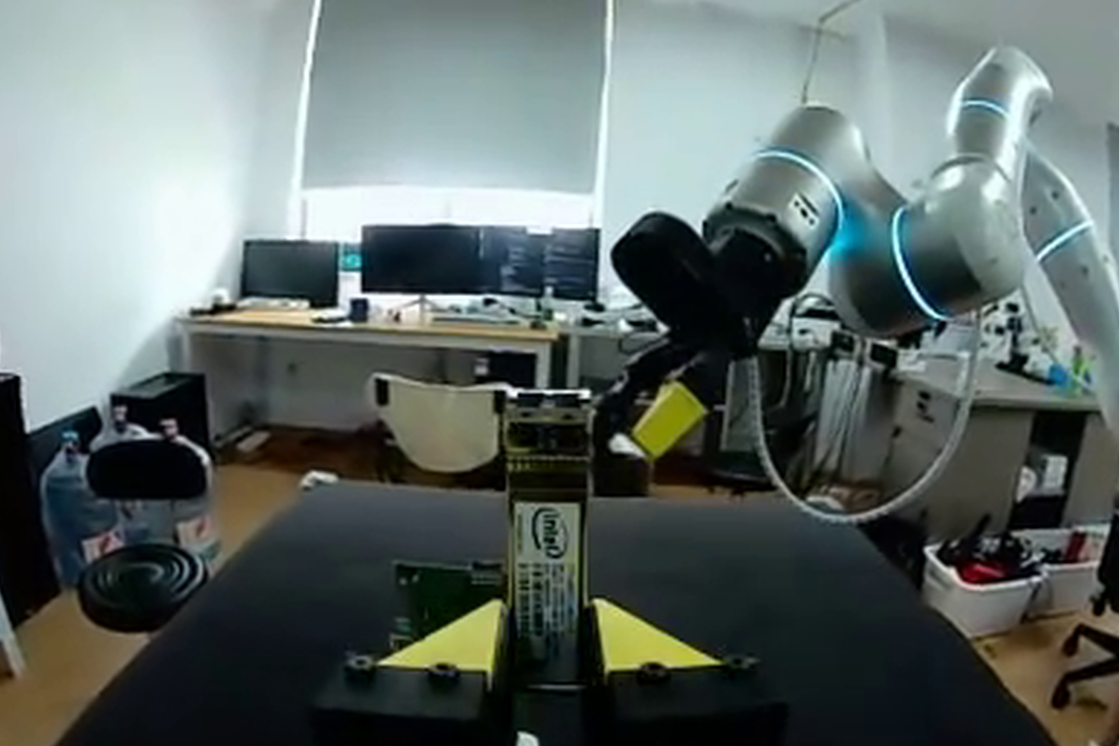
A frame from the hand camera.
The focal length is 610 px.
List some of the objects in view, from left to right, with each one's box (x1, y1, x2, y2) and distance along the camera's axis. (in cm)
plastic water bottle: [40, 431, 124, 587], 147.5 cm
black computer monitor: [240, 240, 338, 309], 310.4 cm
black computer monitor: [361, 223, 483, 295], 294.4 cm
white chair: [370, 373, 509, 474], 186.0 cm
black computer monitor: [480, 226, 546, 298], 294.9 cm
black computer monitor: [544, 228, 601, 304], 293.4 cm
white plastic bin: [922, 549, 1041, 639], 143.4 cm

